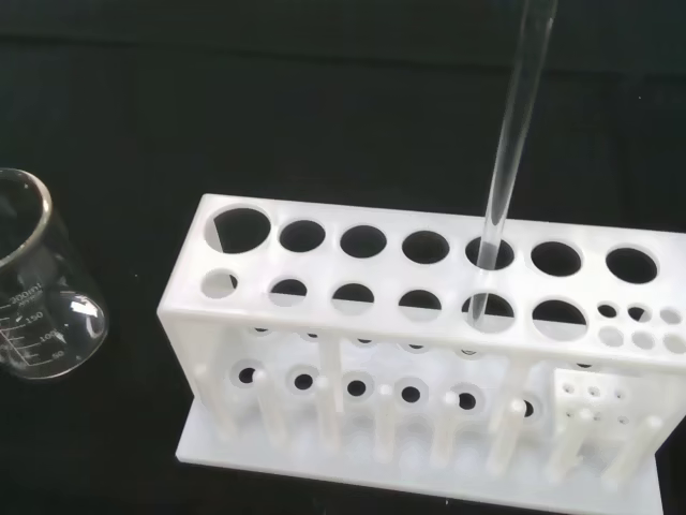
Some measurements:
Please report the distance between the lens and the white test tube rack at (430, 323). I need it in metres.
Approximately 0.267 metres
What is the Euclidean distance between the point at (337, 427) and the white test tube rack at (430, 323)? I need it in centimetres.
Approximately 7.5 centimetres
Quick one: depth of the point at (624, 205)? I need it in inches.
Approximately 16.7 inches
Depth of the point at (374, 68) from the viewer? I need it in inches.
Approximately 20.6 inches
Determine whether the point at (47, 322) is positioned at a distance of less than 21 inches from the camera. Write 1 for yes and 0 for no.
1
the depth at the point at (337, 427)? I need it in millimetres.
Approximately 305 millimetres
